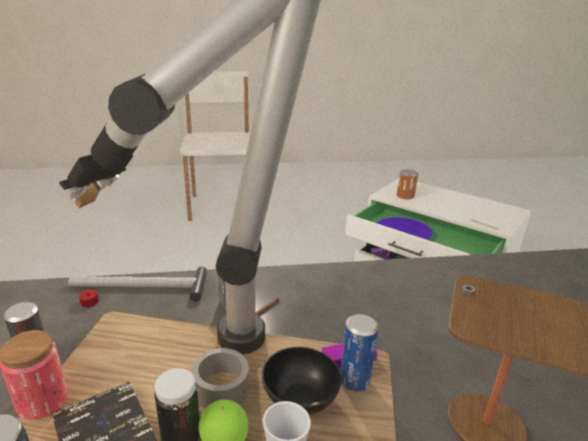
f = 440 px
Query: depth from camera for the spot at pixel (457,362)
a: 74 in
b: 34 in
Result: b: 34 in
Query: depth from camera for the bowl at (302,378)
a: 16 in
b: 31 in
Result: b: 31 in
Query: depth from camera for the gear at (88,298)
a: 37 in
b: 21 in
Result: a: 37 in
